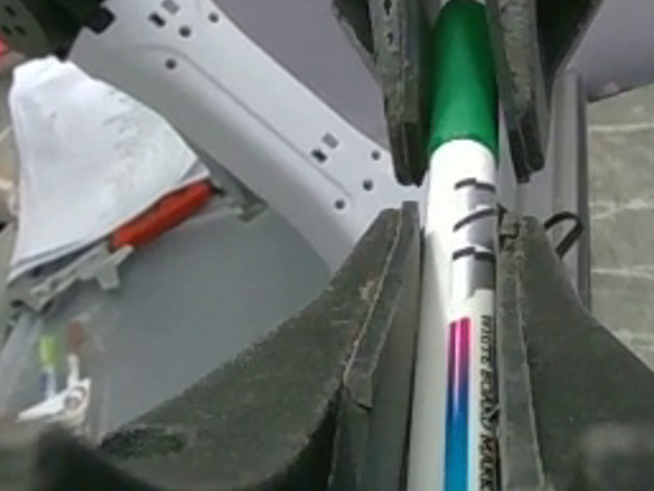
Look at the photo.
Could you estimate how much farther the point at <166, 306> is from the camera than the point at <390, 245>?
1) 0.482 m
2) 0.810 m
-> 2
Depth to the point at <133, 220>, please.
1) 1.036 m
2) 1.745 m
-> 1
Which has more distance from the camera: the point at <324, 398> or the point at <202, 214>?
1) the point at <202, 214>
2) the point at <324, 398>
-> 1
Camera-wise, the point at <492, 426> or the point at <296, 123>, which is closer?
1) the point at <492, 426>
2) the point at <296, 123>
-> 1
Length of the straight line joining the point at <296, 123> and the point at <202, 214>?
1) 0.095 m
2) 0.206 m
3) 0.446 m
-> 3
